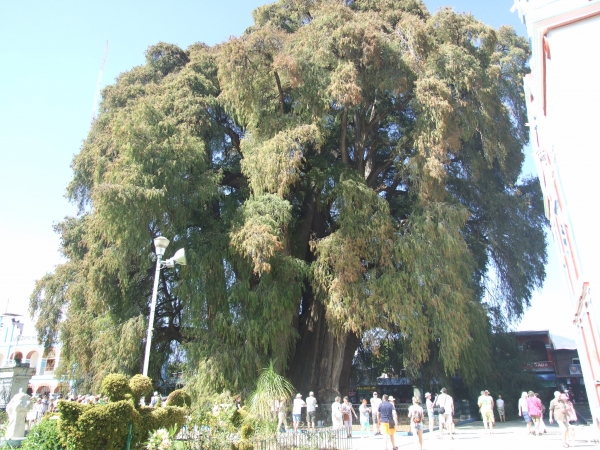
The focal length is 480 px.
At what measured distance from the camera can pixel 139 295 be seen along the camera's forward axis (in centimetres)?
1909

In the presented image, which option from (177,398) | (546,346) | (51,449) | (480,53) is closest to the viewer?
(51,449)

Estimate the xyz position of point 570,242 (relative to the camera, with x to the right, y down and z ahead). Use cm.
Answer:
(550, 36, 966)

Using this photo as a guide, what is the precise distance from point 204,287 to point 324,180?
617cm

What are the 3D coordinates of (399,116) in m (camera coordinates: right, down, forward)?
(4.51, -4.92, 21.55)

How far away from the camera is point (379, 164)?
21375mm

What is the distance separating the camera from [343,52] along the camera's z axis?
1828 cm

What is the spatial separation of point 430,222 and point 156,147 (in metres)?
10.3

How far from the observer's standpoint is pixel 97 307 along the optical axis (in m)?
18.0

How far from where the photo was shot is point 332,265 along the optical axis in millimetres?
17078

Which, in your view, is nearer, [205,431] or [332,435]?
[205,431]

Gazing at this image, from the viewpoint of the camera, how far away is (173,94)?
2008 centimetres

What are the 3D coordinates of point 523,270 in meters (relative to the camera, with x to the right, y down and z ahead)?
(9.81, 2.00, 20.86)

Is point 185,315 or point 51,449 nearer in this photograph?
point 51,449

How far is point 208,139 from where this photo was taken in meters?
21.1

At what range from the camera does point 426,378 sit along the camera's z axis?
20.5 metres

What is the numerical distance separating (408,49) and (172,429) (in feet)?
55.1

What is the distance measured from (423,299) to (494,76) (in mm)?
9791

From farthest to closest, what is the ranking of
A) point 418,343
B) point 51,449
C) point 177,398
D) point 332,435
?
point 418,343 → point 332,435 → point 177,398 → point 51,449

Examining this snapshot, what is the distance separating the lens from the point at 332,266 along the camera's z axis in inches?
688

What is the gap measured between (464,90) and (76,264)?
17784mm

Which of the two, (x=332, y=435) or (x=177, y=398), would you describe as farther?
(x=332, y=435)

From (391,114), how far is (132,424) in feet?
59.2
